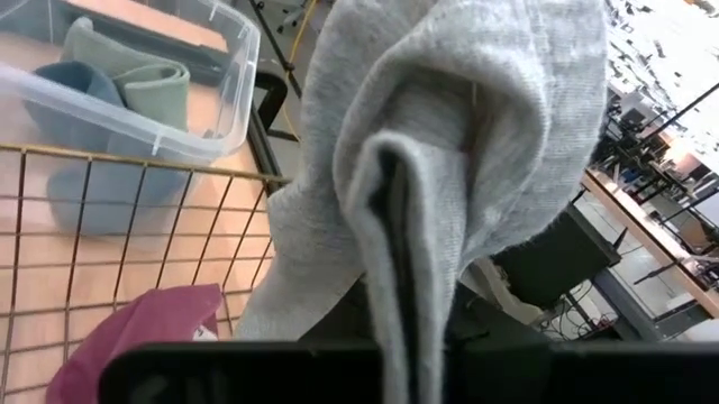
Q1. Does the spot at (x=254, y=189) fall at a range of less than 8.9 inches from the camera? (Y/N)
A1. N.

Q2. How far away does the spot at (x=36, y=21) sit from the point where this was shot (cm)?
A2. That's 32 centimetres.

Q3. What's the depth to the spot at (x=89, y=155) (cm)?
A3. I'd say 21 centimetres.

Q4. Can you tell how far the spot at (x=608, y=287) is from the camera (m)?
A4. That's 1.95 metres.

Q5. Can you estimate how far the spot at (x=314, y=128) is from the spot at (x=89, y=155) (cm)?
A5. 18 centimetres or so.

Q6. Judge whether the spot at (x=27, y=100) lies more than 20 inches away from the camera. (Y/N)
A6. N.

